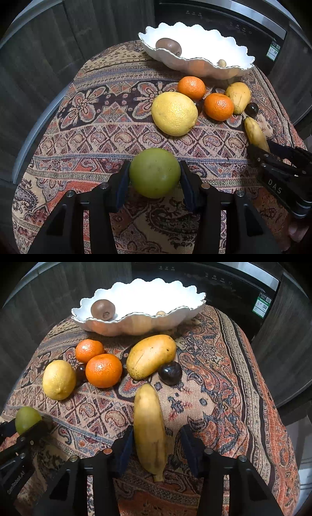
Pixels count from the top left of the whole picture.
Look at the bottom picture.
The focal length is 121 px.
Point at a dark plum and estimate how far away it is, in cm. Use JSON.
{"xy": [170, 373], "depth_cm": 13.7}
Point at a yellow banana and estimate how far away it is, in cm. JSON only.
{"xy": [148, 430], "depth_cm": 10.3}
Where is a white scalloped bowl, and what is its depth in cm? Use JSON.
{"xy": [175, 314], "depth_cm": 13.2}
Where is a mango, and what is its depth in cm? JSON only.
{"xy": [151, 356], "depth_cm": 13.7}
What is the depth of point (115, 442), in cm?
8.8
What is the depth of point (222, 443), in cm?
11.5
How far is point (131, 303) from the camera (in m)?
0.25
